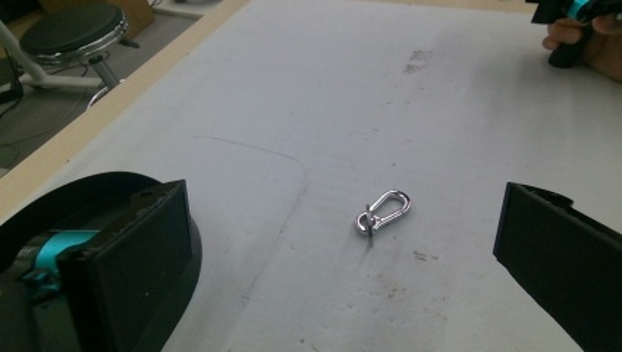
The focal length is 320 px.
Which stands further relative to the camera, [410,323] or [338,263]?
[338,263]

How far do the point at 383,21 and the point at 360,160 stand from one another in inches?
10.34

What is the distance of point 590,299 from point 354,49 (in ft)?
1.247

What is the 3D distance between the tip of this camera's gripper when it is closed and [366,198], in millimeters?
142

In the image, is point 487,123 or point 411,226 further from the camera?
point 487,123

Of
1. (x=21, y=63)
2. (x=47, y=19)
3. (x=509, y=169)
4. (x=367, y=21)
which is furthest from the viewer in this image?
(x=21, y=63)

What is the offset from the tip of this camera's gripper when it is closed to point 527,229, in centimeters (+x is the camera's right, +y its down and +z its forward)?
(4.5, 0.7, -3.1)

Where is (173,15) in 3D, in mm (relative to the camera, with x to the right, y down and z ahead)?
(-906, -1067, 2106)

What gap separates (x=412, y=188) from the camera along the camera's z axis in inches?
9.94

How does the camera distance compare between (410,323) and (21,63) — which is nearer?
(410,323)

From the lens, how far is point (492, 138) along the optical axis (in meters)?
0.278

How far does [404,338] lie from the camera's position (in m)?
0.183

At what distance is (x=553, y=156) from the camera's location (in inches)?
10.18

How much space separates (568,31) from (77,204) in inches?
18.76

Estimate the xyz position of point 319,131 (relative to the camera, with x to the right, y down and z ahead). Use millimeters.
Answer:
(9, -42, 307)

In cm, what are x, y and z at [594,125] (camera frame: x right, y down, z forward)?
(25.0, -4.4, 27.6)

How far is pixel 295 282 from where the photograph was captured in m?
0.212

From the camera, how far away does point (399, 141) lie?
0.940 feet

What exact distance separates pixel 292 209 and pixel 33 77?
6.486ft

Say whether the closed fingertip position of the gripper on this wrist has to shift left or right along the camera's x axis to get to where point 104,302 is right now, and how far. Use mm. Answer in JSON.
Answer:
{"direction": "left", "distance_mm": 46}

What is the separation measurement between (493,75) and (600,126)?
0.105 m

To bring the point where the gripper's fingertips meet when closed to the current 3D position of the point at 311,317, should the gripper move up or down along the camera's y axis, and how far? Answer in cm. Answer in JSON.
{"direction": "down", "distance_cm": 8.2}

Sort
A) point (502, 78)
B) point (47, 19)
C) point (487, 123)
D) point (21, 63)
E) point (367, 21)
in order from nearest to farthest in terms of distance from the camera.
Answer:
1. point (487, 123)
2. point (502, 78)
3. point (367, 21)
4. point (47, 19)
5. point (21, 63)

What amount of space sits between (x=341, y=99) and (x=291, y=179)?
0.117 m

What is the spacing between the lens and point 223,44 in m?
0.439

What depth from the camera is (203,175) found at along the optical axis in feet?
0.934

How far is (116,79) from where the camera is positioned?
1.204m
